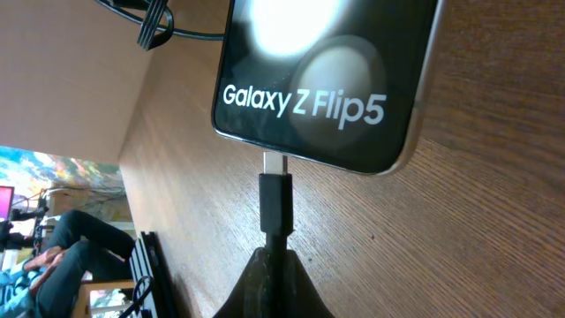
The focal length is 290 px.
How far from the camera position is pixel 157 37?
0.621ft

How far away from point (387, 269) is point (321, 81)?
0.142 metres

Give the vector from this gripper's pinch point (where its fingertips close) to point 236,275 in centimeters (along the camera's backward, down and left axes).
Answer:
(-18.7, 8.0, 4.3)

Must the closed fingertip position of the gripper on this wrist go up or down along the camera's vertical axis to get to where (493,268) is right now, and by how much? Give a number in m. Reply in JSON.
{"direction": "down", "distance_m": 0.018}

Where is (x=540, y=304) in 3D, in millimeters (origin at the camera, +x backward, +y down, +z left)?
(-123, 63, -113)

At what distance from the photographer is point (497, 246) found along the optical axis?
13.7 centimetres

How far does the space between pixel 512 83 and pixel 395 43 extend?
0.123m

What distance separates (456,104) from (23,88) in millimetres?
733

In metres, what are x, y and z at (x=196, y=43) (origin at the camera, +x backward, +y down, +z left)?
(-0.470, -0.188, 0.137)

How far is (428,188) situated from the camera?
165 mm

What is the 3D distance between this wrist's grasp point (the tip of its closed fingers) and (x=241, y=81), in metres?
0.062

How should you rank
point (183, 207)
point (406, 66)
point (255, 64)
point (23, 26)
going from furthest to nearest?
point (23, 26) → point (183, 207) → point (255, 64) → point (406, 66)

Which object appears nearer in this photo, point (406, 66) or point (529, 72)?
point (406, 66)

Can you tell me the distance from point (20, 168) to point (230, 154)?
196.7cm

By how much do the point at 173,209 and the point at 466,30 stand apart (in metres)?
0.396

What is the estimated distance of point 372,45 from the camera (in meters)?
0.068

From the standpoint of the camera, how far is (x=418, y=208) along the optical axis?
6.57 inches

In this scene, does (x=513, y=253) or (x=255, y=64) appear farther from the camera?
(x=513, y=253)

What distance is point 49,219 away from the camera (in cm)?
155.1

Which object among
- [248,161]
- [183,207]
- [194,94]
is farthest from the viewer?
[194,94]

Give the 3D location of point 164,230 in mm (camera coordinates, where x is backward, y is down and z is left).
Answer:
(-427, 109, 172)

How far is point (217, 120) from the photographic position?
0.103 m

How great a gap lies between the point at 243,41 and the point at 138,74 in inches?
25.59

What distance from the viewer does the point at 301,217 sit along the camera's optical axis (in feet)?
0.760

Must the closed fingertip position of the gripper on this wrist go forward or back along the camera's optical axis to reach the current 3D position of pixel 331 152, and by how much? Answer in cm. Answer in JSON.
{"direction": "back", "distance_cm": 2.1}

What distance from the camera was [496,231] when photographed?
0.452 feet
